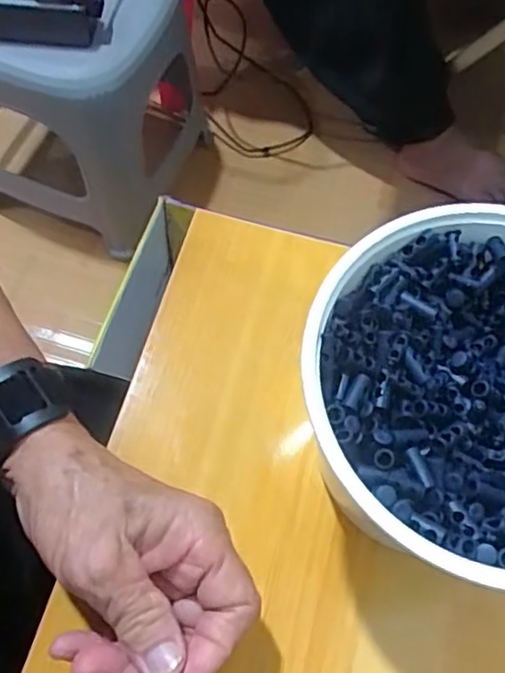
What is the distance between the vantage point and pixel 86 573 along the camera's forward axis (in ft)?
0.826

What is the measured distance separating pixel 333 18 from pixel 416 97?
0.165 metres

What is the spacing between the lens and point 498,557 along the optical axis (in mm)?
235

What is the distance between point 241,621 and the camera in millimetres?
269

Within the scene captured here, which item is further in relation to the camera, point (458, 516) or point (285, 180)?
point (285, 180)

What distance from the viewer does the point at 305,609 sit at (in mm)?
325

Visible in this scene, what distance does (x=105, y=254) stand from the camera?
39.35 inches

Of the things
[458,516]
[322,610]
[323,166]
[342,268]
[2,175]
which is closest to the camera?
[458,516]

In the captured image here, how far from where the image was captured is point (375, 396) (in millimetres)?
274

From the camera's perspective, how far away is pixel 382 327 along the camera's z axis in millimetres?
282

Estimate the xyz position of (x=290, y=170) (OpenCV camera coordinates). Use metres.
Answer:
(0.065, -0.284, 1.110)

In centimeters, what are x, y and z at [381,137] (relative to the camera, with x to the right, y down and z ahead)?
(22.3, -34.4, 113.5)

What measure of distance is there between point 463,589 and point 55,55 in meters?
0.740

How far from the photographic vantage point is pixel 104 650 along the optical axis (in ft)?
0.883

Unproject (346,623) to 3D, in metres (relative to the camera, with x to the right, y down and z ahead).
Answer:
(0.049, 0.150, 0.323)

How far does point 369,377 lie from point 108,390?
0.260 metres

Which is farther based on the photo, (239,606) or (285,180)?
(285,180)

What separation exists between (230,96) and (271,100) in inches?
2.87

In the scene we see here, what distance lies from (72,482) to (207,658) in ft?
0.313

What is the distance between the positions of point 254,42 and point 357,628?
1.099m

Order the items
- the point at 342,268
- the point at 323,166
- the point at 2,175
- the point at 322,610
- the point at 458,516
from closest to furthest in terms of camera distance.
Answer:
the point at 458,516 → the point at 342,268 → the point at 322,610 → the point at 2,175 → the point at 323,166

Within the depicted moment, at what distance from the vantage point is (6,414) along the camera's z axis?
0.287 meters

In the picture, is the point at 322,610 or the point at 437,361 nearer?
the point at 437,361
